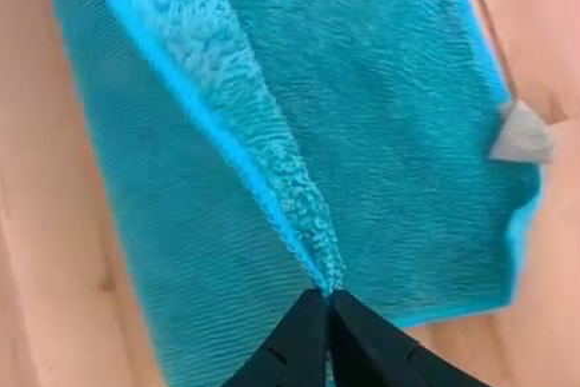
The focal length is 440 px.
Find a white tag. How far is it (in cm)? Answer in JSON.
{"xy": [523, 132], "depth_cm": 16.4}
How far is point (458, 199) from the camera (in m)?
0.166
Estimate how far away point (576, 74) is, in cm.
16.5
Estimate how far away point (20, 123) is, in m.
0.193
